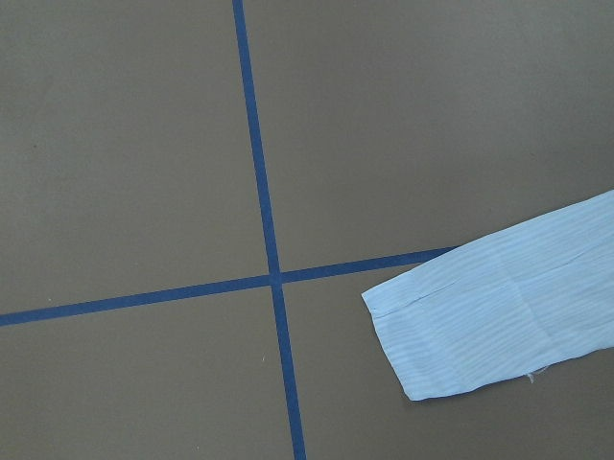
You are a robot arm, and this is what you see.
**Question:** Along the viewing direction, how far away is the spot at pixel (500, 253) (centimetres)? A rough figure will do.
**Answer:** Somewhere near 40 cm.

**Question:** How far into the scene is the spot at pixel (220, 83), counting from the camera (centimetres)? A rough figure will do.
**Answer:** 43 cm.

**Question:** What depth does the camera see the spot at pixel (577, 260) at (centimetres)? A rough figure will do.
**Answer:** Roughly 40 cm.

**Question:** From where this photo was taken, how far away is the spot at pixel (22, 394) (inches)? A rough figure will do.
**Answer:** 15 in.

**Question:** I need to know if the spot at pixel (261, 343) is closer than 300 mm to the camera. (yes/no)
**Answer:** no

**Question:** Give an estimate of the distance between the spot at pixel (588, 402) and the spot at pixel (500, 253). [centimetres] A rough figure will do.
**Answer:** Close to 15 cm.

